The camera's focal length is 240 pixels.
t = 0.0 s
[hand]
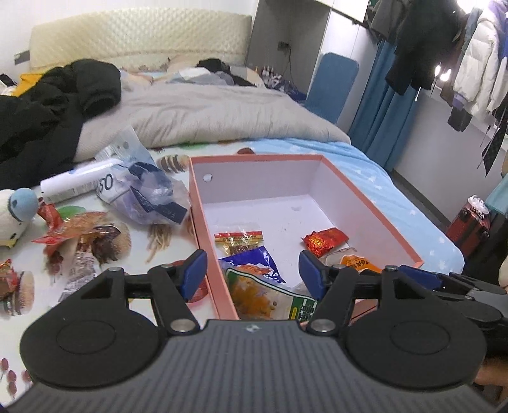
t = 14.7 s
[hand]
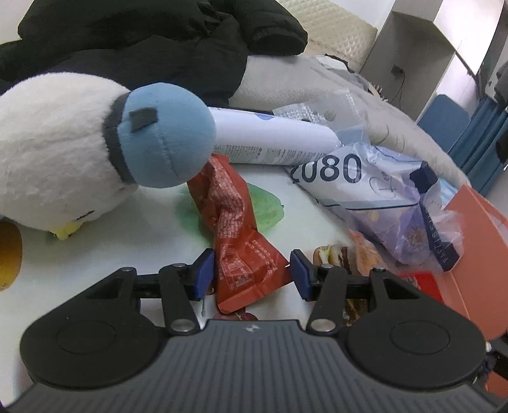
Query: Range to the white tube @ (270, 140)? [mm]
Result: 243 mm.
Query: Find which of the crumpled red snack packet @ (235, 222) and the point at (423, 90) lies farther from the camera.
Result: The point at (423, 90).
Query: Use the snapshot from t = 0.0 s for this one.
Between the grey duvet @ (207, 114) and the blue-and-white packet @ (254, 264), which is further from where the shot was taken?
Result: The grey duvet.
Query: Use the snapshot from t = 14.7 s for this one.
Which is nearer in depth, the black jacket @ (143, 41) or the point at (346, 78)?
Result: The black jacket @ (143, 41).
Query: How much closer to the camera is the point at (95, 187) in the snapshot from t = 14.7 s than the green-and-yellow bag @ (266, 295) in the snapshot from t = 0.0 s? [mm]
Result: 146 mm.
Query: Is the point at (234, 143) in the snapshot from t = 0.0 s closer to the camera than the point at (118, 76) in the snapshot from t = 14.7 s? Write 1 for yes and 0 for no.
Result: 0
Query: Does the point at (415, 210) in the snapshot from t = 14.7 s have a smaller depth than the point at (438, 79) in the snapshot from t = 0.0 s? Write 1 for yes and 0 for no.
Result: 1
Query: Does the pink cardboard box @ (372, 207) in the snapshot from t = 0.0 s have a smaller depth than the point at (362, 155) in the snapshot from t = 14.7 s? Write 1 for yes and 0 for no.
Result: 0
